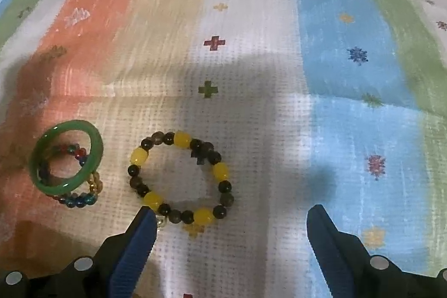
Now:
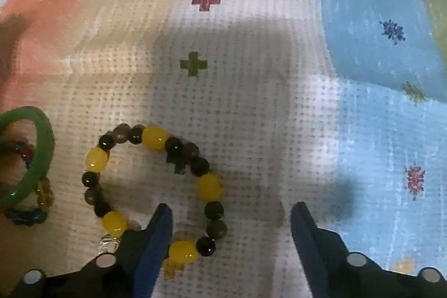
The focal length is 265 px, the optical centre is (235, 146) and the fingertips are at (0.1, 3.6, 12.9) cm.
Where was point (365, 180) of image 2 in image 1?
[333, 165]
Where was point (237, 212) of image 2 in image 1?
[240, 188]
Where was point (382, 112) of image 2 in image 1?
[344, 117]
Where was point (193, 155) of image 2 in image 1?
[210, 151]
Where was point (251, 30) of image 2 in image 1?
[247, 63]
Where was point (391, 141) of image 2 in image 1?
[352, 137]
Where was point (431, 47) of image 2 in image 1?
[393, 64]
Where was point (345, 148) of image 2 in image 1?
[316, 143]
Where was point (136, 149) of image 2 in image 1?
[168, 149]
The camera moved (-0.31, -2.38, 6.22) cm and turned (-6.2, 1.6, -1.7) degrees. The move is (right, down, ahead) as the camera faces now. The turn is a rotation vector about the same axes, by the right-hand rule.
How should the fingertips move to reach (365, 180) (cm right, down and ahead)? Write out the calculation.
In image 1: (333, 165)
Lens distortion: too large to triangulate
Depth ≈ 13.6 cm
Right of the camera ≈ 7.3 cm
Down from the camera ≈ 1.9 cm
From the fingertips = (right, down, depth) − fingertips = (7.3, 1.9, 13.6) − (0.1, 3.6, 12.9) = (7.2, -1.7, 0.7) cm
Between the fingers? no
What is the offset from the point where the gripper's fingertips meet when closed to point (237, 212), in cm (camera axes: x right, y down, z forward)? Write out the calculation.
In image 1: (240, 188)
Lens distortion: small
With the camera's turn undone = (240, 188) rotated by (6.2, -1.6, 1.7) degrees = (232, 159)
Disparity in y = 159 − 212 = -53 px
Pixels from centre = 159 − 146 = 13 px
Depth = (focal length × move down − pixels from centre × move ahead) / disparity = (265 × (-2.38) − 13 × 6.22) / (-53) = (-630.7 − 80.86) / (-53) = -711.56 / (-53) = 13.4 cm
Right of the camera = (x − centre x) × depth / focal length = (237 − 235) × 13.4 / 265 = 0.1 cm
Down from the camera = (y − centre y) × depth / focal length = (212 − 146) × 13.4 / 265 = 3.3 cm
From the fingertips = (right, down, depth) − fingertips = (0.1, 3.3, 13.4) − (0.1, 3.6, 12.9) = (0.0, -0.3, 0.5) cm
Between the fingers? maybe
